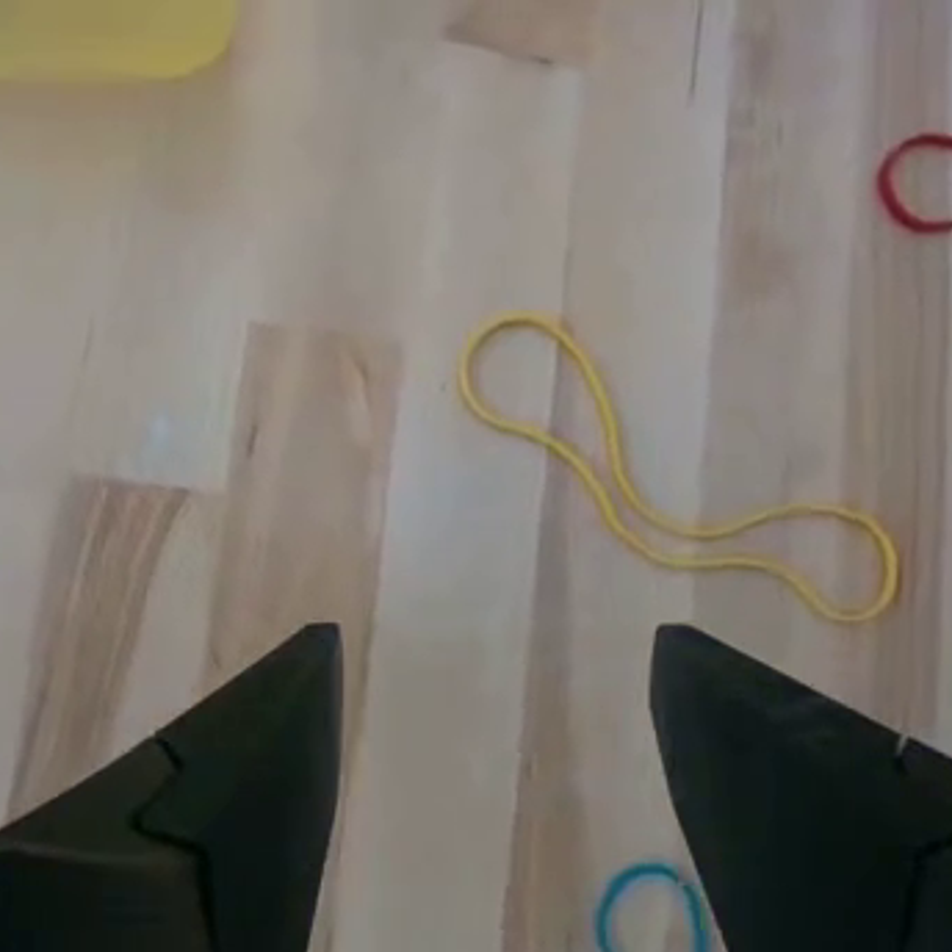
**Question:** How far forward is the yellow translucent bin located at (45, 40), measured from the fingertips along where the gripper points?
**Answer:** Approximately 178 mm

**Question:** The yellow translucent bin, left of the hand or right of it?
**Answer:** Left

**Question:** The yellow translucent bin - up or down from the gripper's centerline in the wrist image?
**Answer:** Up

